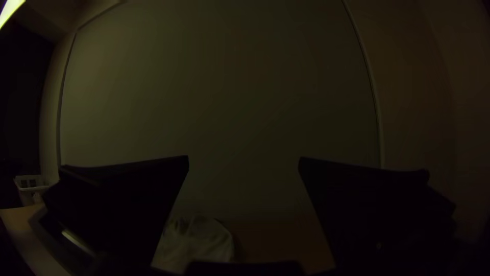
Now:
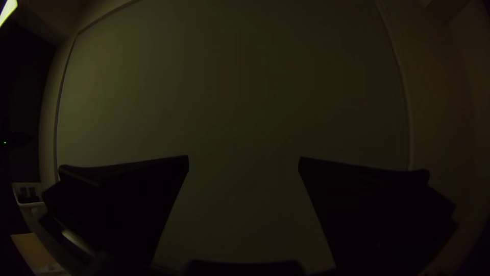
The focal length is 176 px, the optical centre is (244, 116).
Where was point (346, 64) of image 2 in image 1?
[306, 29]
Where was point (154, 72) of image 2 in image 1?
[158, 45]
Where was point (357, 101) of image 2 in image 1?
[316, 54]
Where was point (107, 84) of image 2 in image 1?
[115, 61]
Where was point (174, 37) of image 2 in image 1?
[172, 20]
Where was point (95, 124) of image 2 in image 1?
[103, 95]
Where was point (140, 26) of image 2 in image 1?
[142, 15]
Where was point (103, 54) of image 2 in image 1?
[109, 40]
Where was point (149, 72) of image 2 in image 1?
[153, 46]
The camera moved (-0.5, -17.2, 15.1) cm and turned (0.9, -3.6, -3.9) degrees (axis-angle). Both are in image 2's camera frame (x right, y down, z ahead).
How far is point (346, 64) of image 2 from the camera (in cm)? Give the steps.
Match in image 1: (306, 29)
Lens distortion: too large to triangulate
Depth ≈ 48.2 cm
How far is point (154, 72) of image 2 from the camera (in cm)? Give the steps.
Match in image 1: (158, 45)
Lens distortion: too large to triangulate
Depth ≈ 54.5 cm
